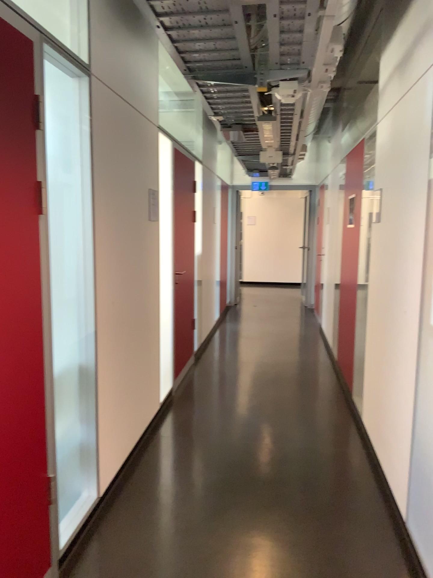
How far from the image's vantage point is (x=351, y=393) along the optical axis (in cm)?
387

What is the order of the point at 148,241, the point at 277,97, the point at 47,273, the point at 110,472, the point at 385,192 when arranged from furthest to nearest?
the point at 148,241
the point at 277,97
the point at 385,192
the point at 110,472
the point at 47,273

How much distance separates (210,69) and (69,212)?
1.14m

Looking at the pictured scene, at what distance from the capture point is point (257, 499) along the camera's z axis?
2590 millimetres

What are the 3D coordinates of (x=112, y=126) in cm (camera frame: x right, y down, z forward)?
(-54, -83, 250)

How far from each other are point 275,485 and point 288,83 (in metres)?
2.33

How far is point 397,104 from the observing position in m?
2.58

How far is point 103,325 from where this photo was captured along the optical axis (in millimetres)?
2473

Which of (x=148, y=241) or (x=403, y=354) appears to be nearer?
(x=403, y=354)

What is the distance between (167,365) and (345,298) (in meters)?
1.64

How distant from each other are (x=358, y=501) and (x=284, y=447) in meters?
0.70

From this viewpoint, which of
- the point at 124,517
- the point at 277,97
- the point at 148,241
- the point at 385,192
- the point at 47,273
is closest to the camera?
the point at 47,273

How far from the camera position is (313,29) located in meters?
2.15

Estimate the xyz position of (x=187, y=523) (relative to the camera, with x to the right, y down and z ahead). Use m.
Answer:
(-0.15, 1.17, 2.38)

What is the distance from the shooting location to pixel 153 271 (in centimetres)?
348

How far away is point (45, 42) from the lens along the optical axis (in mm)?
1856

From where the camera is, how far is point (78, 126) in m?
2.21

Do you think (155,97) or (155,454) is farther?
(155,97)

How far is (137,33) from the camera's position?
2.96 metres

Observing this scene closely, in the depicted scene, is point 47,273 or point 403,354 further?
point 403,354

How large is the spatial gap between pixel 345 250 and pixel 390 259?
5.29 feet

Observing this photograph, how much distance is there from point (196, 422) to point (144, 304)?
986 millimetres

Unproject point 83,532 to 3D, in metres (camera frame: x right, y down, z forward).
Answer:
(-0.64, 1.17, 2.30)
